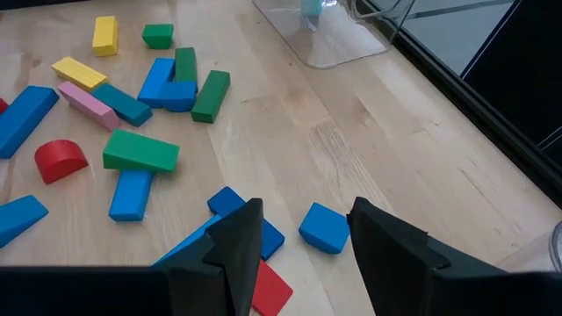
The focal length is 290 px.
what's the side-to-side gap from the fingers to the red block near (59, 156) -> left by 218mm
Before grasping the small blue block near (325, 228), what lateral and vertical alignment move is needed? -> right by 24mm, then down by 79mm
Report the depth value at the small blue block near (325, 228). -> 235mm
